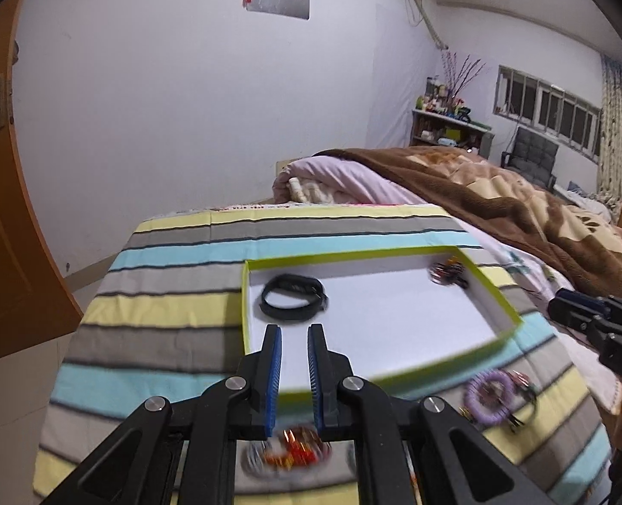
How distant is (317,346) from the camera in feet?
0.325

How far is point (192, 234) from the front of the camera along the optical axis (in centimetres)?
36.9

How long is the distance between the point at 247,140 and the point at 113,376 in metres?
1.294

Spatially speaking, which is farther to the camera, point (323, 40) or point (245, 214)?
point (323, 40)

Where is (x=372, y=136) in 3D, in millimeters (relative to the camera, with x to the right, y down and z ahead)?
(487, -906, 1880)

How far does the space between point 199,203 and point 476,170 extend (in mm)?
1251

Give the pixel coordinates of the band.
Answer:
[294, 297]

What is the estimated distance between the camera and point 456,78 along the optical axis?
6.251ft

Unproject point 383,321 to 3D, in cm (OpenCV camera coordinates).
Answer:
(7.4, 6.8, 25.3)

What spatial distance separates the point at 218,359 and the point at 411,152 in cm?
100.1

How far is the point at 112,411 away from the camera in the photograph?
14.1 centimetres

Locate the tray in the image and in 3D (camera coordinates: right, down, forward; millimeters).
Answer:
(508, 309), at (226, 62, 235)

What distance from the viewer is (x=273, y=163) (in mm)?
1427

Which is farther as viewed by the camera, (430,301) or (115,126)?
(115,126)

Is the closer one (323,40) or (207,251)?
(207,251)

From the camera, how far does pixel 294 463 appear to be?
135 mm

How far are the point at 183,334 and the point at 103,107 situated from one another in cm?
110.9

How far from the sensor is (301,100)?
4.374ft

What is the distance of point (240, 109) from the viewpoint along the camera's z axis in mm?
1142

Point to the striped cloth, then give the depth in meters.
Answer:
(171, 306), 0.249 meters
